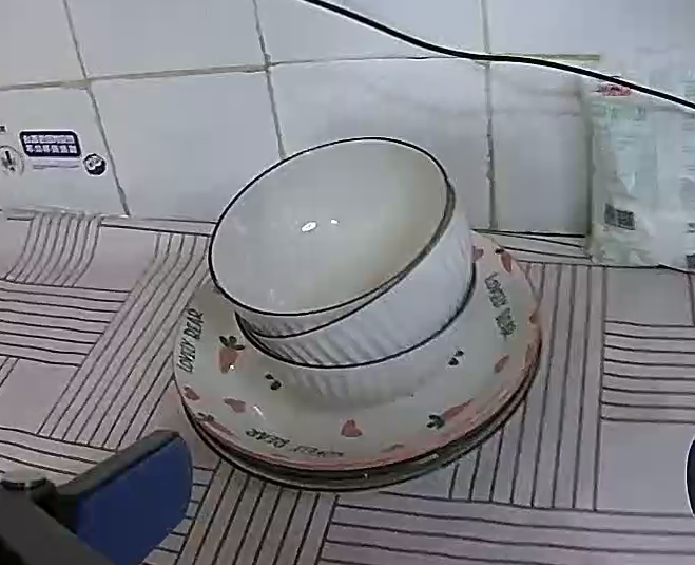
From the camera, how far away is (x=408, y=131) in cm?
53.5

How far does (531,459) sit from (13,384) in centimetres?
33.8

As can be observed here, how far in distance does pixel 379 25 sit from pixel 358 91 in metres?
0.051

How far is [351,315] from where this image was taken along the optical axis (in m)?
0.332

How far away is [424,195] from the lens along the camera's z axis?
0.381m

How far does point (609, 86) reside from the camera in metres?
0.447

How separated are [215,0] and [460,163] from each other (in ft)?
0.660

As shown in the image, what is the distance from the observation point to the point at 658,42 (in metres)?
0.448

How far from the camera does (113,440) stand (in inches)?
17.63

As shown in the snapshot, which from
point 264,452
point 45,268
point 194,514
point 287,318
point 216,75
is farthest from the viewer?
point 45,268

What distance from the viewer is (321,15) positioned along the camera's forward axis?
49.6 cm

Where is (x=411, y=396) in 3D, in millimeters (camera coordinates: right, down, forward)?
(33, 59, 410)

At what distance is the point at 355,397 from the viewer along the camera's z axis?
39.1 cm

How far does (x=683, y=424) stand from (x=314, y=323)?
209 mm

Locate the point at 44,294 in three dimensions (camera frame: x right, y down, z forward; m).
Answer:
(-0.230, 0.010, 0.575)

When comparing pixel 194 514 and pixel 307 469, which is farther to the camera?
pixel 194 514

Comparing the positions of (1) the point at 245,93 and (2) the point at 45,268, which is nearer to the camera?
(1) the point at 245,93

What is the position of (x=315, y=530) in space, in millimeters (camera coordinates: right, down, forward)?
(-17, 122, 381)

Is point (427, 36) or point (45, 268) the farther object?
point (45, 268)

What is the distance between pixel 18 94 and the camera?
0.599 m

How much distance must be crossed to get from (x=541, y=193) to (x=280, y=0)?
0.724ft

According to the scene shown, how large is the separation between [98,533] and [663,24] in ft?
1.467

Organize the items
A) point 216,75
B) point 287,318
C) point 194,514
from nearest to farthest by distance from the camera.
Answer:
point 287,318
point 194,514
point 216,75
